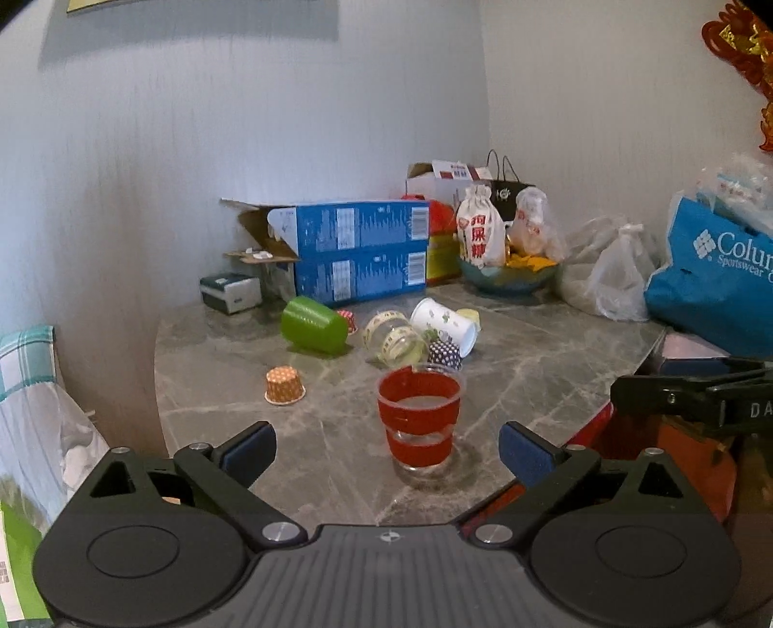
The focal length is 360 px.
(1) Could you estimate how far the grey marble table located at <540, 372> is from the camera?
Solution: 43.8cm
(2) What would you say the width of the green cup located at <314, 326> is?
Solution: 7.1cm
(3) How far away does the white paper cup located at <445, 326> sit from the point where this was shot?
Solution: 46.7cm
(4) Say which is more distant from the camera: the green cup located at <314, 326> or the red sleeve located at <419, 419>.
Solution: the green cup
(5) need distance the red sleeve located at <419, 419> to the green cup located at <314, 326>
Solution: 26.5cm
